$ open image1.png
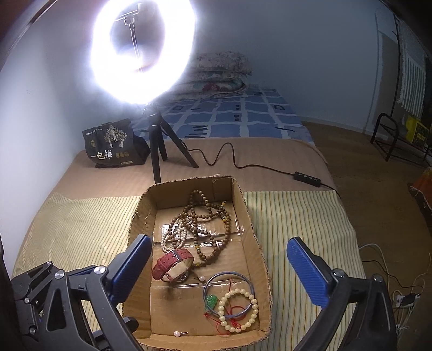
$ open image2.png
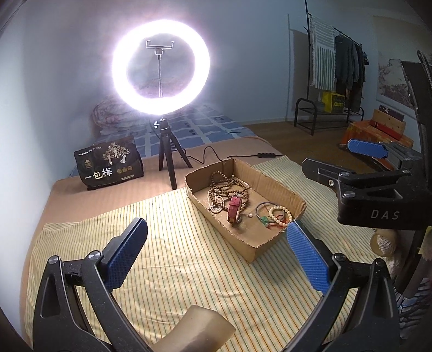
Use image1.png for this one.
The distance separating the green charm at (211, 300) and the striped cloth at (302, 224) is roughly 206 millimeters.
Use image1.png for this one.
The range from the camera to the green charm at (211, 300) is 194 millimeters.
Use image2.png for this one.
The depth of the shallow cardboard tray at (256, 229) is 348 millimeters.
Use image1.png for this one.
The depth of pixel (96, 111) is 644 millimeters.
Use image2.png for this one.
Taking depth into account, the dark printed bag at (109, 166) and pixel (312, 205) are 639 millimeters apart.
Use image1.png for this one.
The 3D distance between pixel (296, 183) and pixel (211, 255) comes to 255 millimeters.
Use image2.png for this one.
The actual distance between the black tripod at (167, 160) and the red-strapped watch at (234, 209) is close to 261 millimeters.
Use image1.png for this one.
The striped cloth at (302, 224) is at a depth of 274 millimeters.
